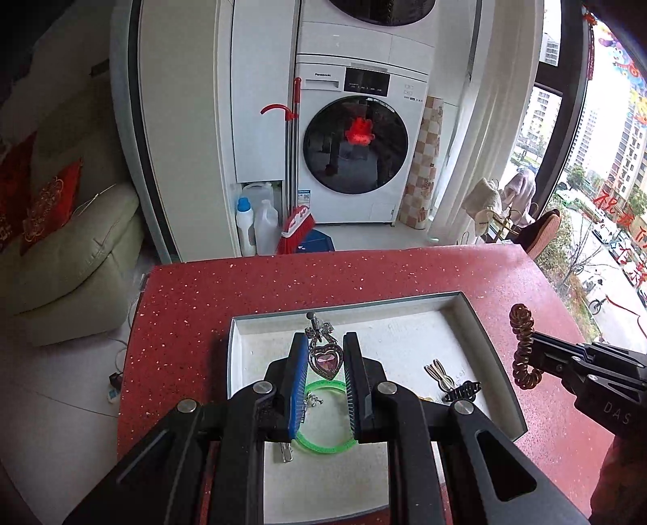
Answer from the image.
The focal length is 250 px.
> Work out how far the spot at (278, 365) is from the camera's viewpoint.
around 0.093 m
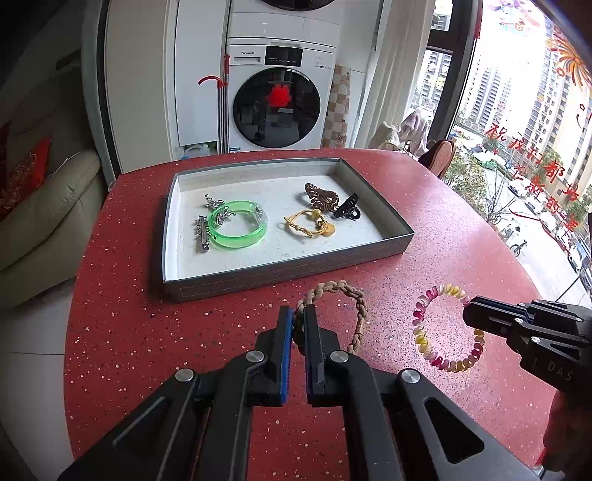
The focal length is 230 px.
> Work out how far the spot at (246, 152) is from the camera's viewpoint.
around 0.450 m
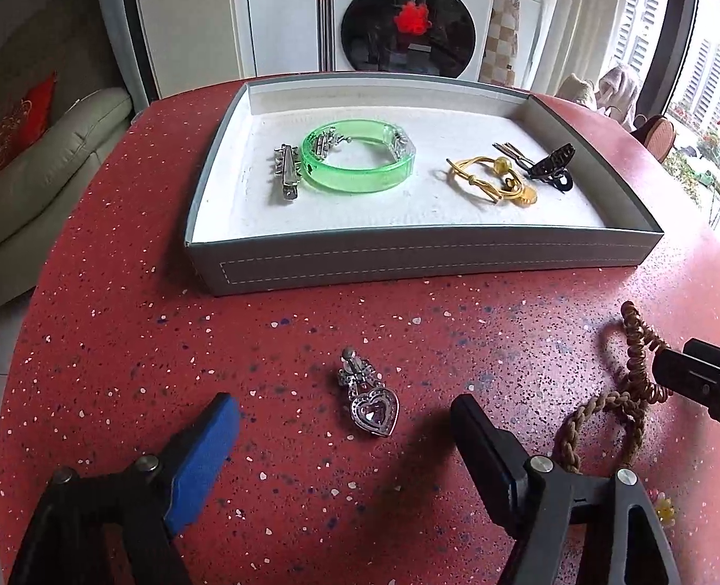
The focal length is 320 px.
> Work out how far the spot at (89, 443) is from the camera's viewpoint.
around 0.100 m
